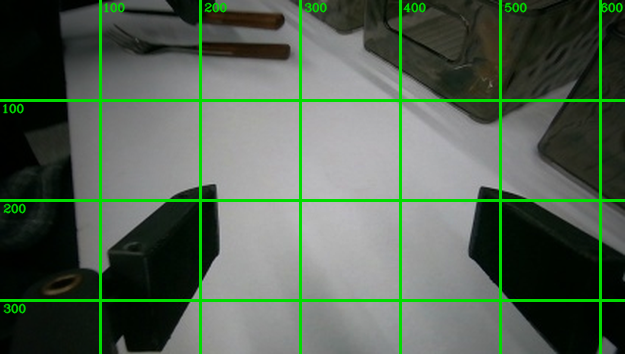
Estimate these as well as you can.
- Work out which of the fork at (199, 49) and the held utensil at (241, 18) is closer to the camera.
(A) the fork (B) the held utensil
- (B)
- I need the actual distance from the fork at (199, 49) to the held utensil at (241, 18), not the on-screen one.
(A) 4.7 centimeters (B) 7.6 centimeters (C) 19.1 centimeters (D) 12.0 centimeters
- (B)
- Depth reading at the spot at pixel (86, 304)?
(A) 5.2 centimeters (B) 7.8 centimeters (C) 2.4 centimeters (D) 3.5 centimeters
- (A)
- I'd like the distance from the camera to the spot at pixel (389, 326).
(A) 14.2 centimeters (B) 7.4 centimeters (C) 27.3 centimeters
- (A)
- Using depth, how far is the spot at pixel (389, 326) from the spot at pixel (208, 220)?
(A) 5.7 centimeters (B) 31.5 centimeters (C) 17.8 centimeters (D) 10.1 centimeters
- (D)
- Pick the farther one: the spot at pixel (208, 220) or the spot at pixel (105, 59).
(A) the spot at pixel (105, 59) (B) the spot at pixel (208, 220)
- (A)
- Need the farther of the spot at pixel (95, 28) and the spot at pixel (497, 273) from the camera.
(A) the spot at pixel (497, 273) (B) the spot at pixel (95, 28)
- (B)
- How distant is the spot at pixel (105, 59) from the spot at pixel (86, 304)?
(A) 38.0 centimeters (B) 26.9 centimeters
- (A)
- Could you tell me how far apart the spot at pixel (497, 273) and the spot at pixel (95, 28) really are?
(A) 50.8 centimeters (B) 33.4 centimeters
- (A)
